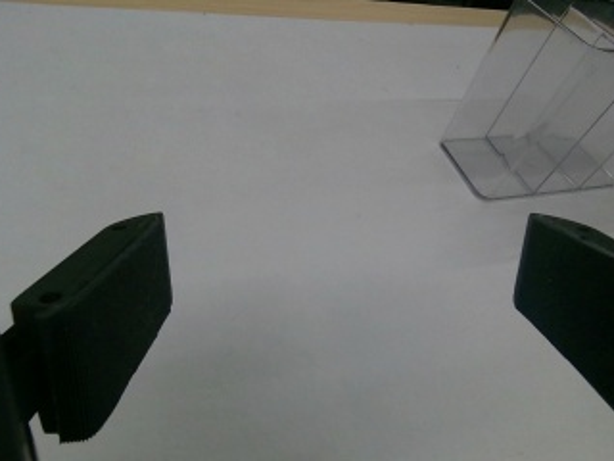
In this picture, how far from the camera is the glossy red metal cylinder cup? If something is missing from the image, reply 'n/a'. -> n/a
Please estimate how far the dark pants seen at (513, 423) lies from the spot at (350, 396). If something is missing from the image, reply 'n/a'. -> n/a
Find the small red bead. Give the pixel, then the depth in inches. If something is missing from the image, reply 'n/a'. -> n/a
